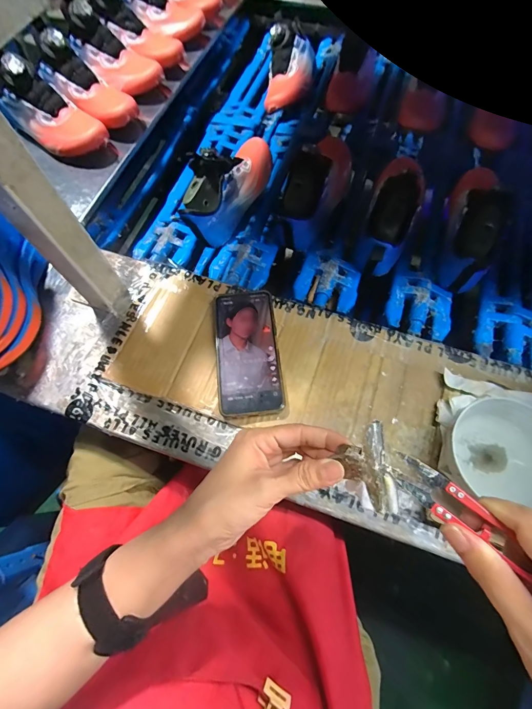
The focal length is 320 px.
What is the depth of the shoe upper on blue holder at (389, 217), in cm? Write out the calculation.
Edges: (413, 159), (365, 271)
Real span across the line of sight ~ 17.4 cm
Span in pixels = sqrt((413 - 365)**2 + (271 - 159)**2) = 122 px
Depth = focal length * real span / span in pixels = 320 * 17.4 / 122 = 45.6 cm
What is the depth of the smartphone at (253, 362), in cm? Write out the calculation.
Edges: (241, 292), (253, 416)
Real span across the line of sight ~ 15.8 cm
Span in pixels = sqrt((253 - 241)**2 + (416 - 292)**2) = 125 px
Depth = focal length * real span / span in pixels = 320 * 15.8 / 125 = 40.4 cm
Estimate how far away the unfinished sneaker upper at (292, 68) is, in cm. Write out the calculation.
Edges: (280, 22), (272, 112)
Real span across the line of sight ~ 18.4 cm
Span in pixels = sqrt((280 - 272)**2 + (112 - 22)**2) = 90 px
Depth = focal length * real span / span in pixels = 320 * 18.4 / 90 = 65.4 cm
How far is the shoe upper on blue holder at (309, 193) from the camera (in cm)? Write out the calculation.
Edges: (333, 136), (292, 249)
Real span across the line of sight ~ 19.3 cm
Span in pixels = sqrt((333 - 292)**2 + (249 - 136)**2) = 120 px
Depth = focal length * real span / span in pixels = 320 * 19.3 / 120 = 51.5 cm
